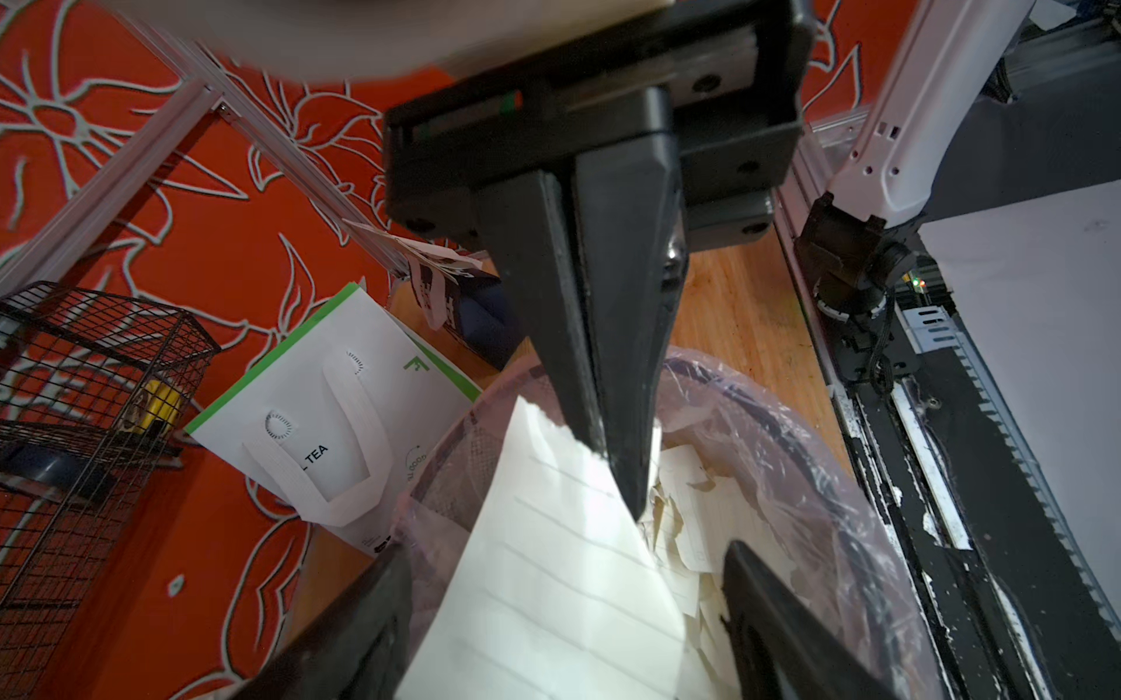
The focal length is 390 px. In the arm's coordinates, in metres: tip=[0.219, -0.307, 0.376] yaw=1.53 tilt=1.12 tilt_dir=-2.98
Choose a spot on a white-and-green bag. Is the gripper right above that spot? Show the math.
White-and-green bag: at (329, 424)
Where the gripper would land: (567, 560)
Offset right in the image ≈ -0.318 m
Offset up in the image ≈ 0.146 m
Image right, in the arm's axes = (cos(yaw), sin(yaw)) = (cos(1.53), sin(1.53)) = (0.041, 0.999)
Image up, in the arm's axes = (-sin(yaw), cos(yaw)) = (-0.999, 0.041)
Move = offset right × image right + offset up × image up = -0.318 × (0.041, 0.999) + 0.146 × (-0.999, 0.041) = (-0.159, -0.312) m
Target = tip + move = (0.219, -0.307) + (-0.159, -0.312) = (0.060, -0.619) m
Distance to move = √((-0.159)² + (-0.312)²) = 0.350 m
Lined up (within 0.02 m)? 0.350 ≥ 0.02, so no
